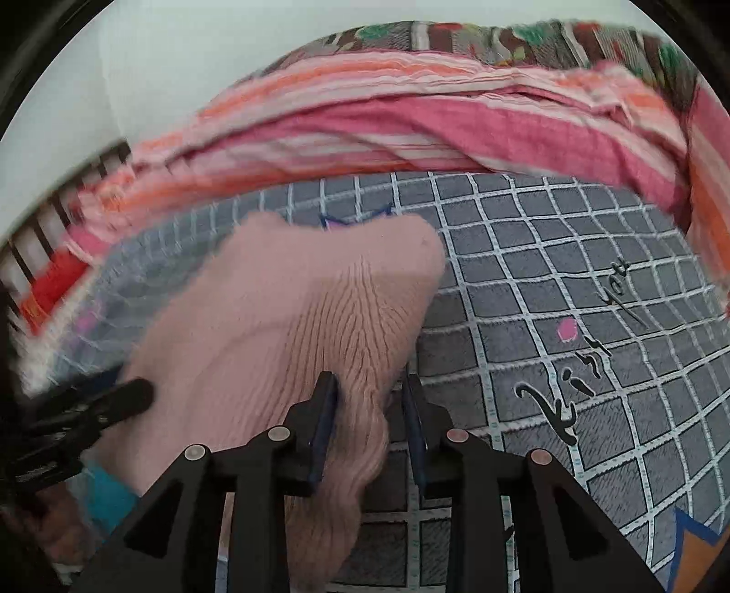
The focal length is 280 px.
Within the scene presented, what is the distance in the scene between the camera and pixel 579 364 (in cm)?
13.4

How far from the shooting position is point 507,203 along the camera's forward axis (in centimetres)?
25.0

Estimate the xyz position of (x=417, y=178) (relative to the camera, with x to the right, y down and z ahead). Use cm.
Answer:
(5.2, -14.7, 28.6)

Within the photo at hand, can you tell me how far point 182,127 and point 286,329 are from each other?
63.0 centimetres

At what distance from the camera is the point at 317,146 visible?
329 millimetres

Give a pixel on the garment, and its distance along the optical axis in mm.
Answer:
(297, 319), 139 mm

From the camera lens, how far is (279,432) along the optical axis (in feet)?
0.247

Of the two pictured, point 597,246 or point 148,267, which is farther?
point 148,267

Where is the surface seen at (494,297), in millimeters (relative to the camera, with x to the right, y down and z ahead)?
(91, -10, 193)

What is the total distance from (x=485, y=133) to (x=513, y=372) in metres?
0.274

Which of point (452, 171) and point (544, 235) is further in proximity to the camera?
point (452, 171)

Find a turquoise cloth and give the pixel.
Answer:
[105, 497]

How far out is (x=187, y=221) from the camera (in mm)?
350

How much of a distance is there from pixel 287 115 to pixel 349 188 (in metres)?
0.162

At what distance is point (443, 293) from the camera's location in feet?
0.678

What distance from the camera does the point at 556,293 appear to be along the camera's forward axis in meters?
0.183

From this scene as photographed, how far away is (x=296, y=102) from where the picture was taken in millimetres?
294

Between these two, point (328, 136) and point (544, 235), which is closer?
point (544, 235)

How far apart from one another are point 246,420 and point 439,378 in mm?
105
